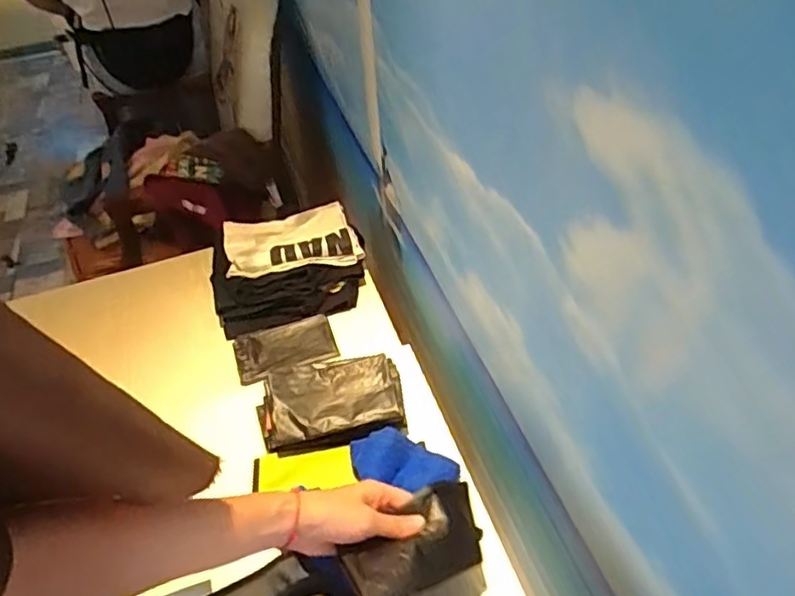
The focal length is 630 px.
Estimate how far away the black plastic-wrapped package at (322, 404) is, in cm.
74.4
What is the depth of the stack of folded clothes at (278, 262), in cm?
98.7
